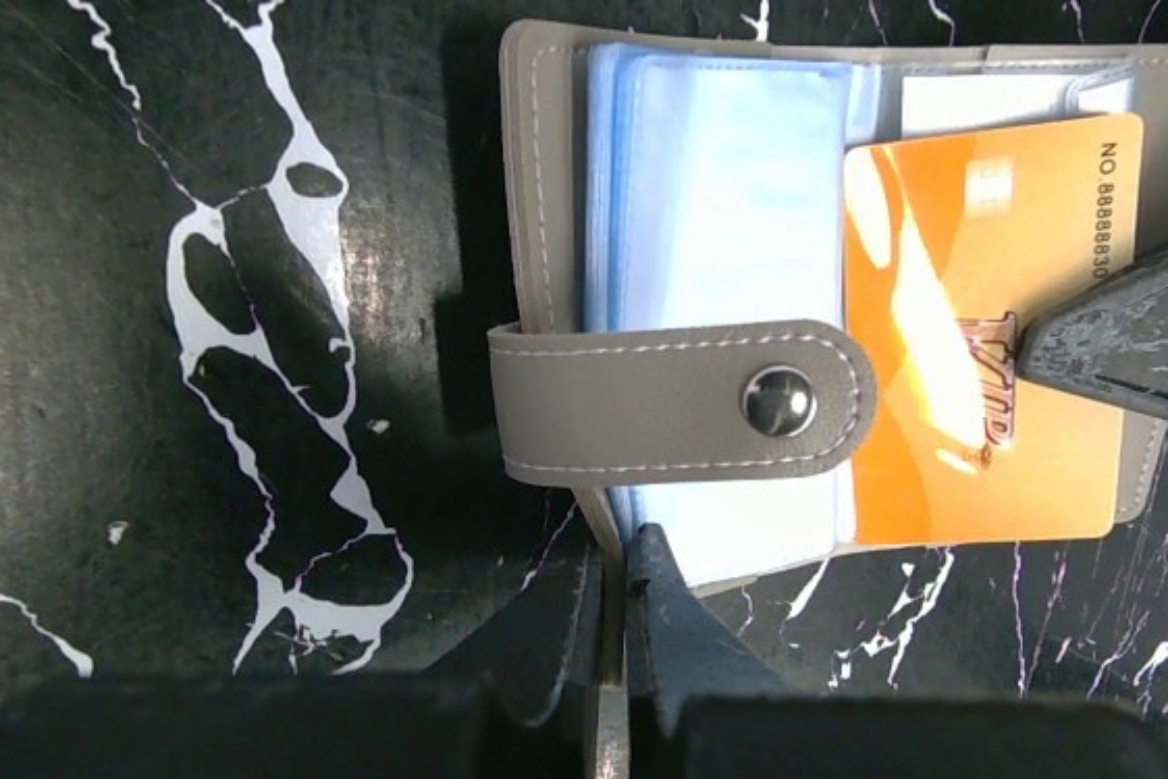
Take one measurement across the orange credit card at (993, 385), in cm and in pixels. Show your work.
True size: about 8.3 cm
Endpoints: (993, 131), (993, 539)
Apparent size = 539 - 131 = 408 px
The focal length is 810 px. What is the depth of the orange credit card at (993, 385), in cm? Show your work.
Distance = focal length * true size / apparent size = 810 * 8.3 / 408 = 16.5 cm
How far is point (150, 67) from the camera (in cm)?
10.2
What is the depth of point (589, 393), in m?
0.11
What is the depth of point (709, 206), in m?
0.13
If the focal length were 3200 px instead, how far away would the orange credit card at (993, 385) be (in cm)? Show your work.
Distance = focal length * true size / apparent size = 3200 * 8.3 / 408 = 65.1 cm
